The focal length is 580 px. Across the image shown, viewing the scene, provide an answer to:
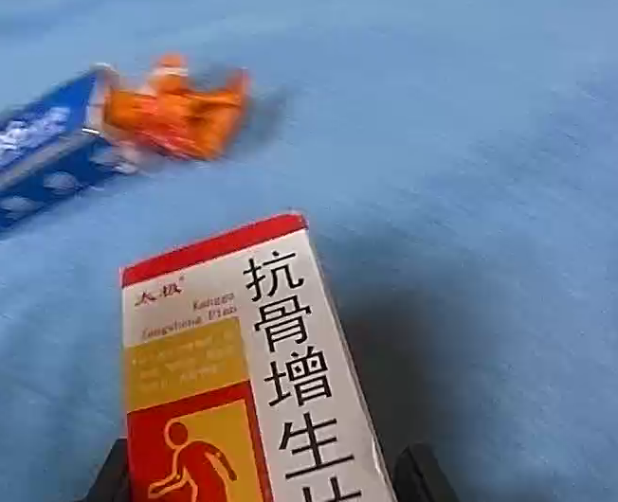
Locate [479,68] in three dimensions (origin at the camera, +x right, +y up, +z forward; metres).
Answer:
(0.072, 0.077, 0.229)

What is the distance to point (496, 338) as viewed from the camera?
15.7cm

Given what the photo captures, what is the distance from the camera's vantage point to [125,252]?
0.706 feet

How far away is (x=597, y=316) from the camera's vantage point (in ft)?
0.502

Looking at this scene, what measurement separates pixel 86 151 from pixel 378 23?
15.1 centimetres

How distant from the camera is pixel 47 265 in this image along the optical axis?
225 millimetres

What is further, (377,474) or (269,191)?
(269,191)

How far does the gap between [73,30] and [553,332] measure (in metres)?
0.388

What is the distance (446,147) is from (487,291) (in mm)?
62

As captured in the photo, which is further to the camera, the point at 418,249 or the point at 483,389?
the point at 418,249

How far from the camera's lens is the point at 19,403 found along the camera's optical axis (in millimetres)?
183

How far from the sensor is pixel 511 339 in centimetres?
15.5

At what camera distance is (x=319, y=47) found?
0.878ft

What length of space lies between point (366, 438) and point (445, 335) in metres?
0.073

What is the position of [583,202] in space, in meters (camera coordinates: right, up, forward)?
(0.091, 0.017, 0.178)

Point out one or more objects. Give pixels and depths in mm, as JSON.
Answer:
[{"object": "blue blanket", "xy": [494, 124], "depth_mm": 206}, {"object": "blue carton", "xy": [34, 167], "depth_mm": 219}, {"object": "red-and-white medicine box", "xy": [257, 408], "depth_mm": 100}, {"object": "orange wrapper", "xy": [181, 110], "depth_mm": 224}]

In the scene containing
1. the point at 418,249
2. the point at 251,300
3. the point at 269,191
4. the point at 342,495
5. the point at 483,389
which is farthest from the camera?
the point at 269,191

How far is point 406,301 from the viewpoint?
0.558 ft
